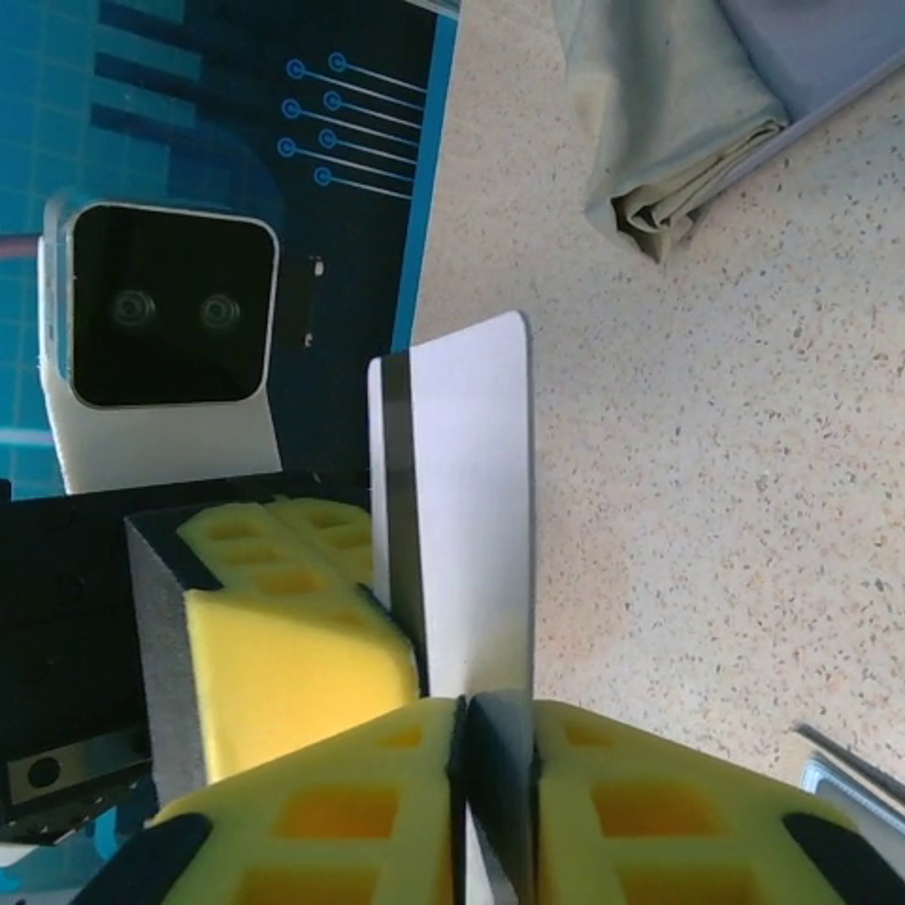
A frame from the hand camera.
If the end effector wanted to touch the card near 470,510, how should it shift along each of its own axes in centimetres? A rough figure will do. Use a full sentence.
Reaching the card near 470,510 means the fingers travel 0 cm left, 3 cm up and 0 cm forward.
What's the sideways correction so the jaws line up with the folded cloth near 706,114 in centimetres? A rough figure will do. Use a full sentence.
The left/right gap between the gripper fingers and the folded cloth near 706,114 measures 11 cm right.
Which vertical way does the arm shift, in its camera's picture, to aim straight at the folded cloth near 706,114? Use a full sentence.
To point straight at the folded cloth near 706,114, the robot's hand shifts in its camera picture up.
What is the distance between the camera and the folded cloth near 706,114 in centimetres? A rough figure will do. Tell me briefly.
The folded cloth near 706,114 sits 37 cm from the camera.
